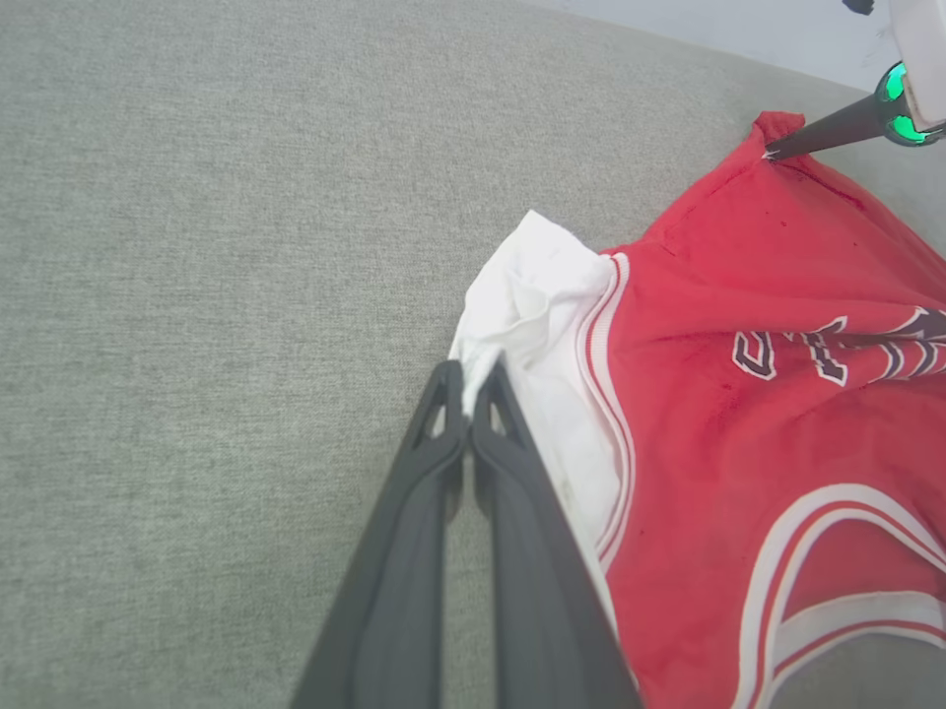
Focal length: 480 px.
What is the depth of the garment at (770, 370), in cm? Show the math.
Real size ≈ 24.4 cm
Opposite edges: (676, 203), (922, 640)
Size in the image = √((922 - 676)² + (640 - 203)²) = 501 px
Distance from the camera = focal length · real size / size in the image = 480 · 24.4 / 501 = 23.4 cm
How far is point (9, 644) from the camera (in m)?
0.124
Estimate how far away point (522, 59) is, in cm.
31.8
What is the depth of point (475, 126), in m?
0.264
